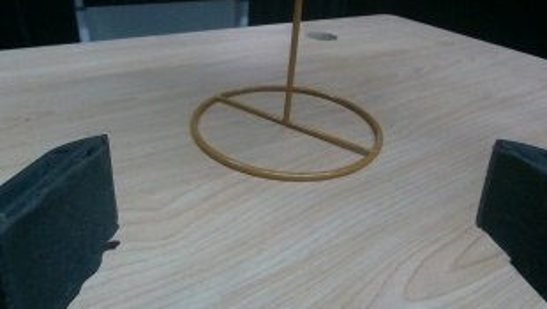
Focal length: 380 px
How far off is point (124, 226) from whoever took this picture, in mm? 214 mm
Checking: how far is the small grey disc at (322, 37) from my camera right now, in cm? 58.1 cm
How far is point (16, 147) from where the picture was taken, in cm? 27.2 cm
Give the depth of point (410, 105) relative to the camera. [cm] 39.1 cm
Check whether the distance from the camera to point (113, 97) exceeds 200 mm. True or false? True
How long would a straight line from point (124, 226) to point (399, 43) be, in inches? 20.3 in
